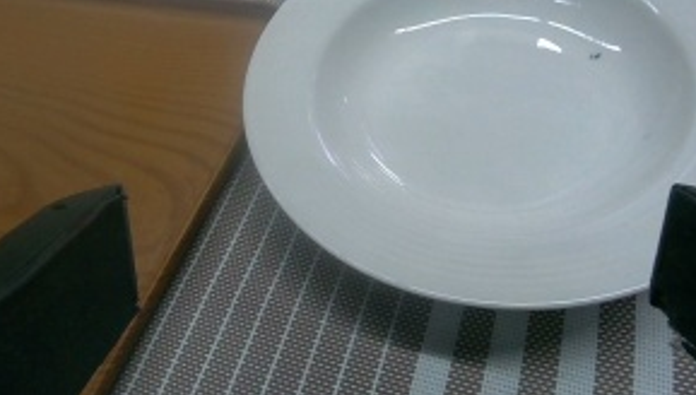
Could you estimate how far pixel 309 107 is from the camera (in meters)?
0.22

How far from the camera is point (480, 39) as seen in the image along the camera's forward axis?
0.25m

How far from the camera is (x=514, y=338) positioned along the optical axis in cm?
18.3

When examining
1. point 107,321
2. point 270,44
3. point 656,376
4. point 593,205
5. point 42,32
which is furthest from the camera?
point 42,32

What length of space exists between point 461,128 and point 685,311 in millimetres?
151

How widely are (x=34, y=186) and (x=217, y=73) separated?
0.11 m

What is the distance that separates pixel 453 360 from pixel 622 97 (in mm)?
134

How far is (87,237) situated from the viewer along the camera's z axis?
0.07 meters

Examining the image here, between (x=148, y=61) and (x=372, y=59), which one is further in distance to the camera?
(x=148, y=61)

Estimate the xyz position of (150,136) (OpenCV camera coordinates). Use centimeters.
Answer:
(-10.1, -3.1, 26.4)

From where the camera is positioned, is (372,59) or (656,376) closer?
(656,376)

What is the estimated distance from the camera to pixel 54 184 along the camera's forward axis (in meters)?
0.26

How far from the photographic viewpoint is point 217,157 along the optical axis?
9.80 inches

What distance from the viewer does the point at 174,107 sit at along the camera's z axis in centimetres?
27.2

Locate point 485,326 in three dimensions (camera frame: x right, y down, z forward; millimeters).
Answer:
(48, 45, 187)

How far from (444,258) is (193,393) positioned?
0.334 feet

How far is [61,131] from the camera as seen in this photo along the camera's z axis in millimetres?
278

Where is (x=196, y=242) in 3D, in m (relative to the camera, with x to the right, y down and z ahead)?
(-0.065, 0.019, 0.225)

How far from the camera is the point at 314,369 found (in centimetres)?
18.9

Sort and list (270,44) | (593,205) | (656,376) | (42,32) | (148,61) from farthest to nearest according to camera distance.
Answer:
1. (42,32)
2. (148,61)
3. (270,44)
4. (593,205)
5. (656,376)

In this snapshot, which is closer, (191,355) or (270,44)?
(191,355)

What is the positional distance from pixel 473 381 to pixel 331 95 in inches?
5.17

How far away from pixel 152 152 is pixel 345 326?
0.13 metres
